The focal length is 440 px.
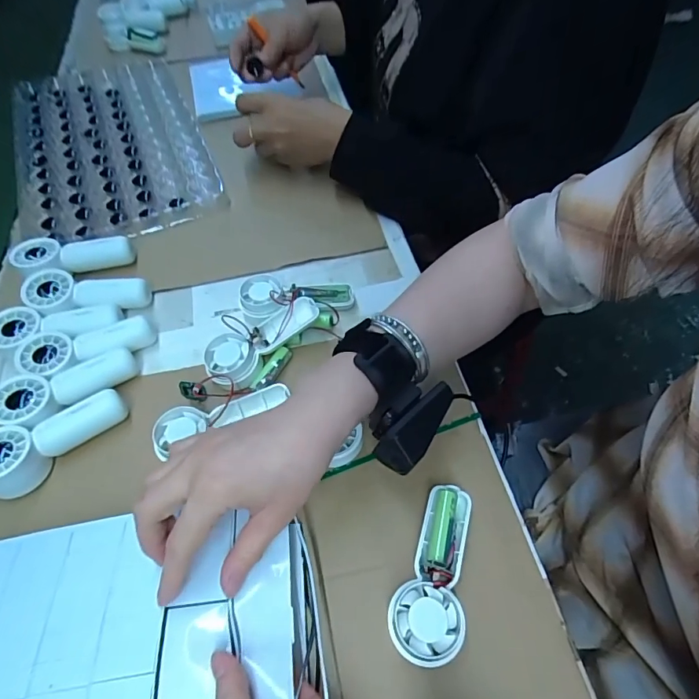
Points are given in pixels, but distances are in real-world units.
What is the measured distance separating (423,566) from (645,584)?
176mm

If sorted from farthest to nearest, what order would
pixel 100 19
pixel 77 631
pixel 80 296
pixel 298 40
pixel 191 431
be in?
1. pixel 100 19
2. pixel 298 40
3. pixel 80 296
4. pixel 191 431
5. pixel 77 631

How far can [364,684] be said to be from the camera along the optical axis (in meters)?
0.276

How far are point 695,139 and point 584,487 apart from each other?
0.305 meters

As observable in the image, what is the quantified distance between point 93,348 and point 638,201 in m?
0.425

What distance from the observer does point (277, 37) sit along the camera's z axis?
1.882 ft

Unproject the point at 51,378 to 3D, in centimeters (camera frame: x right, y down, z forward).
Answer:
(-25.2, 2.5, 37.2)

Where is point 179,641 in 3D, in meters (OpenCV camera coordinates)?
(-0.097, 0.166, 0.242)

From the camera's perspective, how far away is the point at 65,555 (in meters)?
0.283

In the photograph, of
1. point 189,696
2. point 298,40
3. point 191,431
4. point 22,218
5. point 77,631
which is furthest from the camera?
point 298,40

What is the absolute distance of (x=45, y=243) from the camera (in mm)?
461

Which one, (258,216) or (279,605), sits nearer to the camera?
(279,605)

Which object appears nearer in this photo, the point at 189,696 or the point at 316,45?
the point at 189,696

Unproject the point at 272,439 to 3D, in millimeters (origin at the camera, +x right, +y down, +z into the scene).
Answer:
(-44, 52, 250)

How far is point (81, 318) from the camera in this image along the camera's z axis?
16.21 inches

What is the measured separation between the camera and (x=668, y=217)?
0.791ft

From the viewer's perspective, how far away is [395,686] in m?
0.275

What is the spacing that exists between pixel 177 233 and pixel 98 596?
15.38 inches

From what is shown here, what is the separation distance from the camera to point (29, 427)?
34.3cm

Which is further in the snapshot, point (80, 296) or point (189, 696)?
point (80, 296)

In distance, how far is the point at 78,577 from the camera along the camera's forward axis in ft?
0.896

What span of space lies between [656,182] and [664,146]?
2.1cm

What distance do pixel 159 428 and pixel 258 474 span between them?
14.5cm
